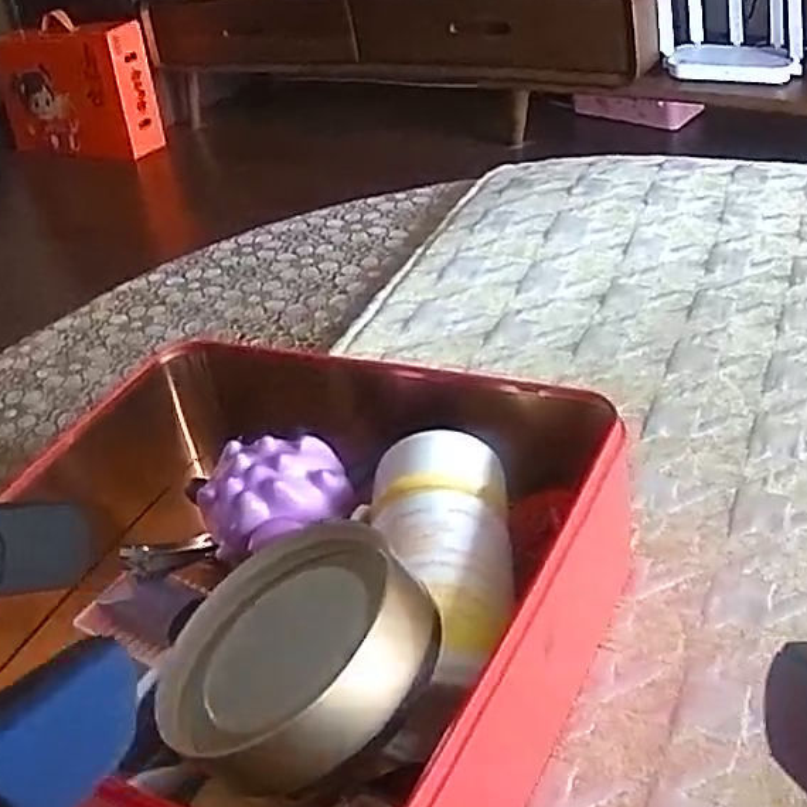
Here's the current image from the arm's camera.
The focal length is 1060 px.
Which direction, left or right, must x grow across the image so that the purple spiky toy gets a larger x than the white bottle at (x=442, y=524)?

Left.

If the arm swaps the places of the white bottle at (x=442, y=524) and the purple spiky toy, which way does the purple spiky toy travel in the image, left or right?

Right.

